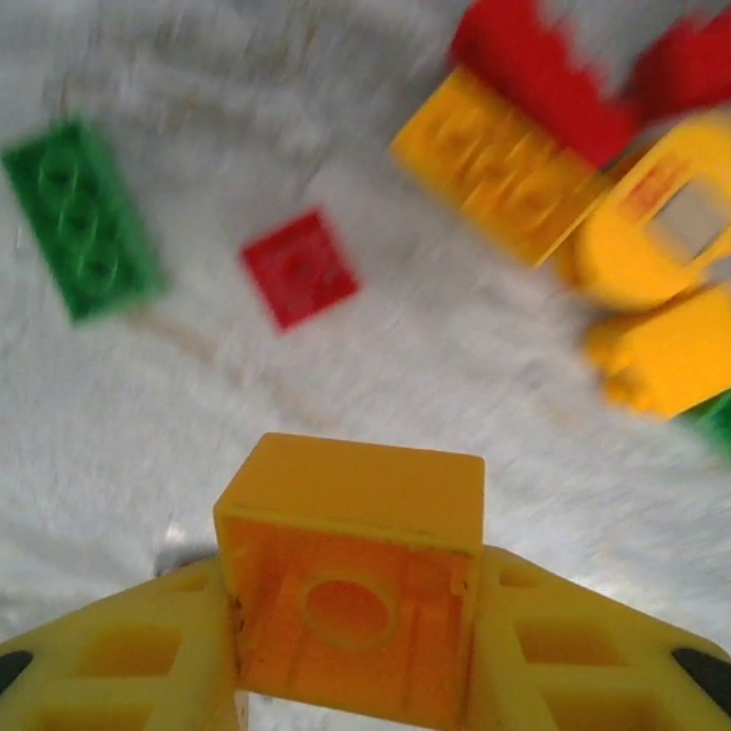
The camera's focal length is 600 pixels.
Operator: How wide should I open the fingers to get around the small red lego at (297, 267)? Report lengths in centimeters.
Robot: 2.9 cm
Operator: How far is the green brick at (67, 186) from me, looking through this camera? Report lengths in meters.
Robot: 0.202 m
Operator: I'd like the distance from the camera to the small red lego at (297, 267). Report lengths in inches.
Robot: 7.8 in
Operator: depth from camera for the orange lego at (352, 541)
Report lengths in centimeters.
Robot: 7.5 cm
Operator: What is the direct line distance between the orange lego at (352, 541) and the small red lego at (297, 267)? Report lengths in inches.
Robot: 5.3 in
